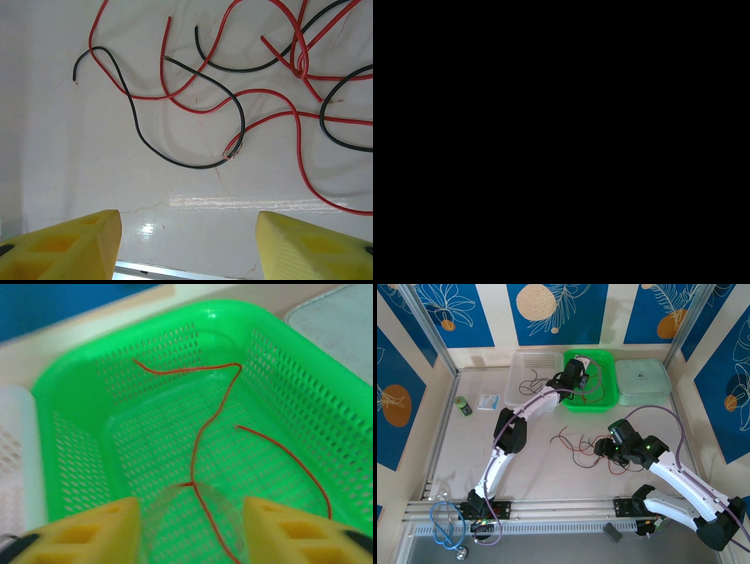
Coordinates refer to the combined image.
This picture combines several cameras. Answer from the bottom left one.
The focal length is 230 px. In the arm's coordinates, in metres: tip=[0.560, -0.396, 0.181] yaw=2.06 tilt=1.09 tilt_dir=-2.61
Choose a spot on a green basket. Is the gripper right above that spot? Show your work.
Green basket: at (117, 348)
Spot straight below the gripper: (203, 555)
Gap right in the image ≈ -0.087 m
Gap up in the image ≈ 0.195 m
Image right, in the arm's axes = (cos(yaw), sin(yaw)) = (cos(2.06), sin(2.06)) = (-0.470, 0.883)
Image up, in the arm's axes = (-sin(yaw), cos(yaw)) = (-0.883, -0.470)
Move = gap right × image right + gap up × image up = -0.087 × (-0.470, 0.883) + 0.195 × (-0.883, -0.470) = (-0.131, -0.168) m
New position = tip + move = (0.560, -0.396) + (-0.131, -0.168) = (0.429, -0.564) m
Length of the move = √((-0.131)² + (-0.168)²) = 0.213 m
Lined up (within 0.02 m)? 0.213 ≥ 0.02, so no
